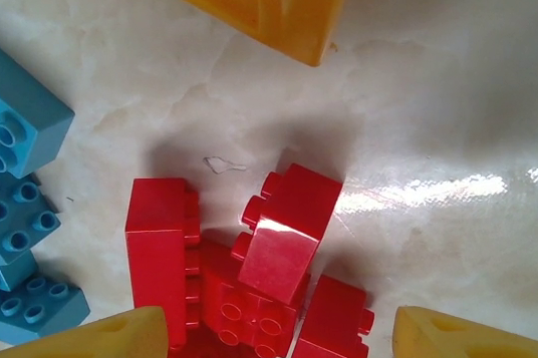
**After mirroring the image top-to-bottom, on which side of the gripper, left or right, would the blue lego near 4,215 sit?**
left

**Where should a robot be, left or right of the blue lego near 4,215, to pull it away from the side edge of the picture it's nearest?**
right

